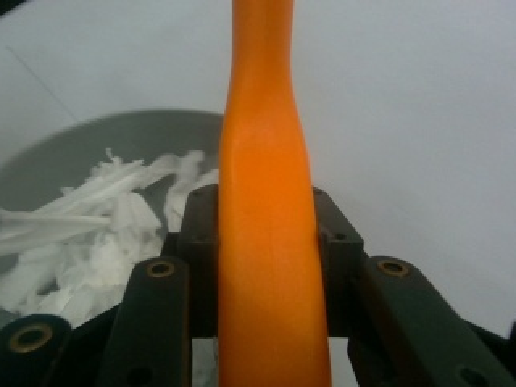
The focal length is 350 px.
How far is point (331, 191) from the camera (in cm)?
17.2
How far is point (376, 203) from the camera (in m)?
0.164
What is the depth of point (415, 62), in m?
0.203
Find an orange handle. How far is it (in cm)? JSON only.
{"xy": [273, 312], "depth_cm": 7.1}
